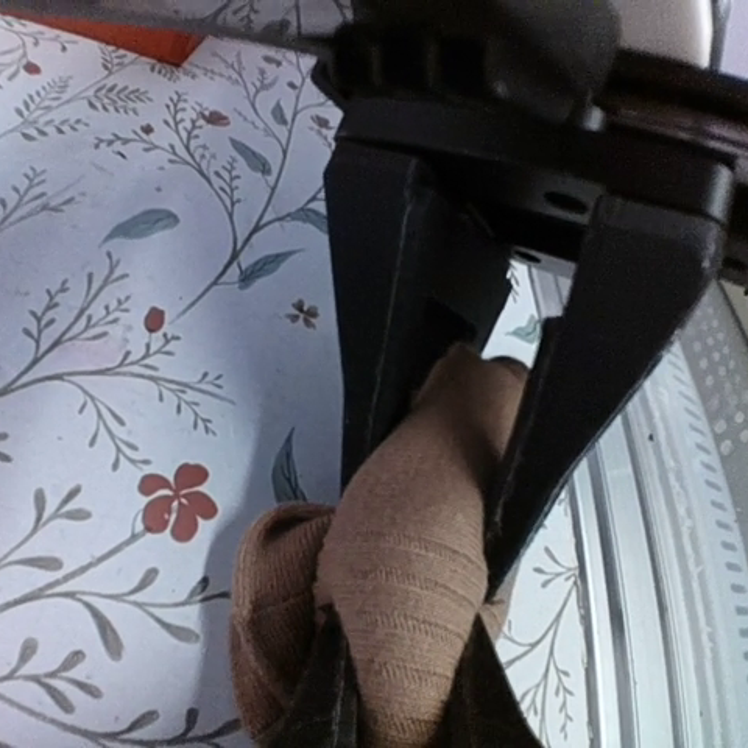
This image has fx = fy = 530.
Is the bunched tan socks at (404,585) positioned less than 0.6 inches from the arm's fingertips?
Nope

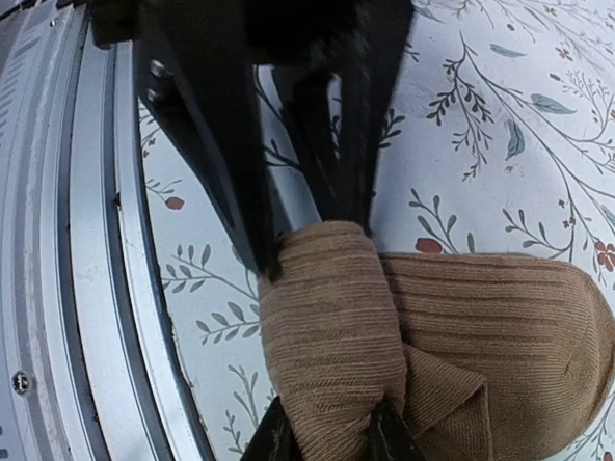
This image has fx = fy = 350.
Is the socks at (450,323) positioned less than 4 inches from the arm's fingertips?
Yep

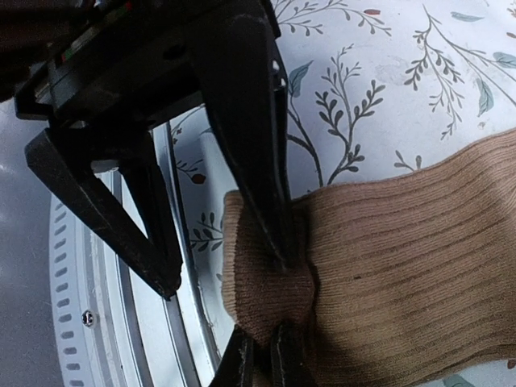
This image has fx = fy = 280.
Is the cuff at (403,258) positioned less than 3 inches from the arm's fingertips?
Yep

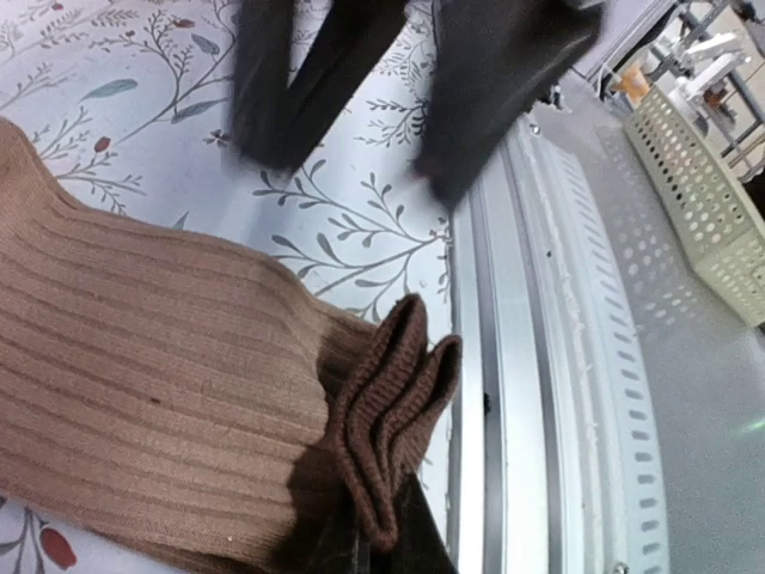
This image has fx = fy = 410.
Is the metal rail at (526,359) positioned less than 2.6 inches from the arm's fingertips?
Nope

